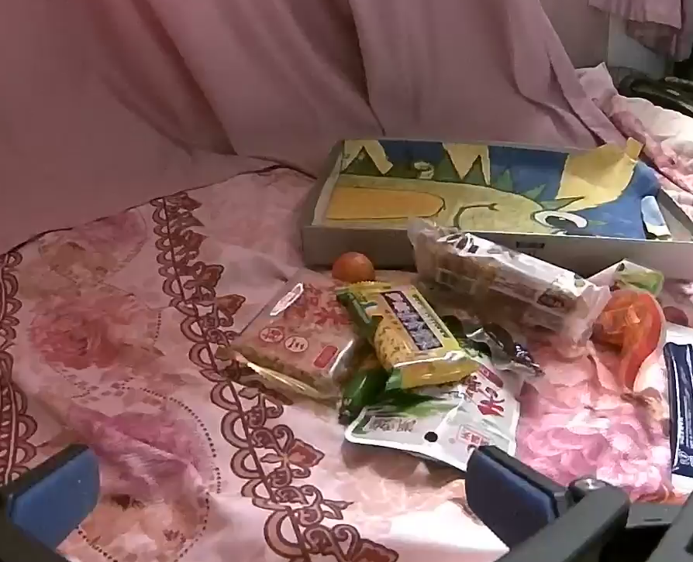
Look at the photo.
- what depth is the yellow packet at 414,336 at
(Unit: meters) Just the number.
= 0.350
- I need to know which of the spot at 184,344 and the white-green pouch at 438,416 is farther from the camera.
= spot at 184,344
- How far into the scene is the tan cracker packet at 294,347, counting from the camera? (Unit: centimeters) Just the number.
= 35.8
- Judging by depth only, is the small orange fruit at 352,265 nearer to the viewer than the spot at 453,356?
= No
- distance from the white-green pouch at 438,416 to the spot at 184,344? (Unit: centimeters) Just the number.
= 17.4
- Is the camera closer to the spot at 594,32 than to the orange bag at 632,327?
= No
